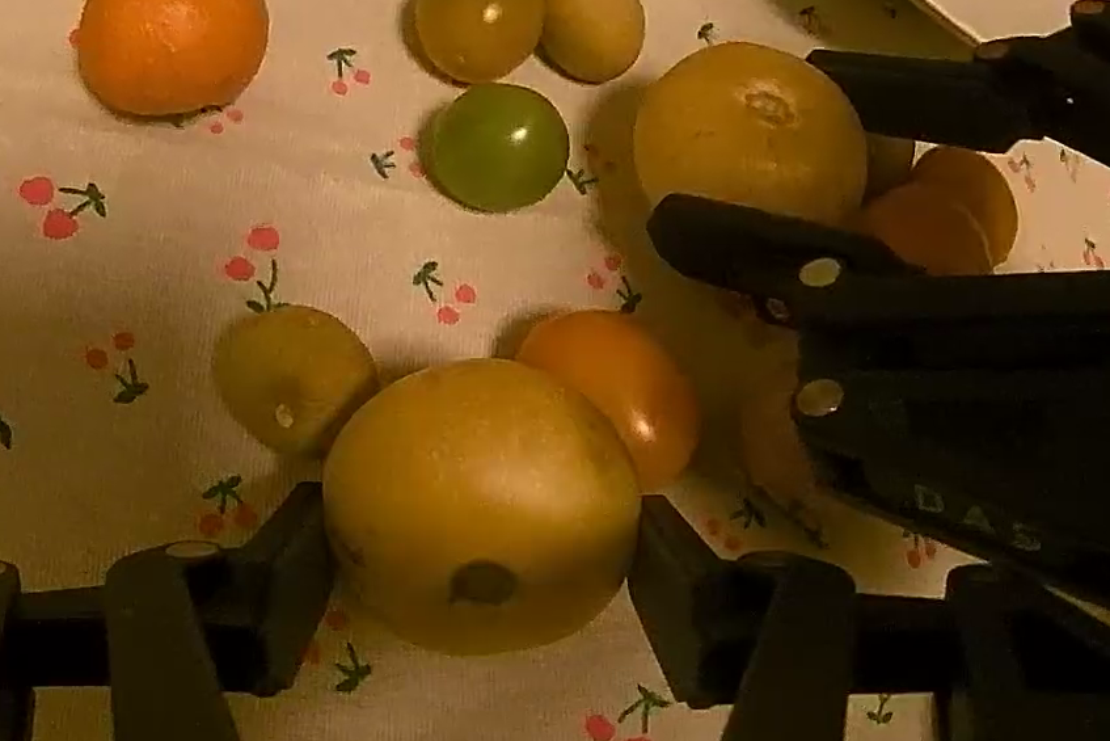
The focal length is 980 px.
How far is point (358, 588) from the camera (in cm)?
14.3
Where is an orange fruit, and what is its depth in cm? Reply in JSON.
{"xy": [171, 30], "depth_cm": 17.5}
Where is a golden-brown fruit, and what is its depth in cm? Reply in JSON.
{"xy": [746, 125], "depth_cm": 19.3}
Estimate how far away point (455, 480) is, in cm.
13.3
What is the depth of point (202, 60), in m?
0.180
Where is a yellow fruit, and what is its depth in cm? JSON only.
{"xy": [484, 499], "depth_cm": 13.2}
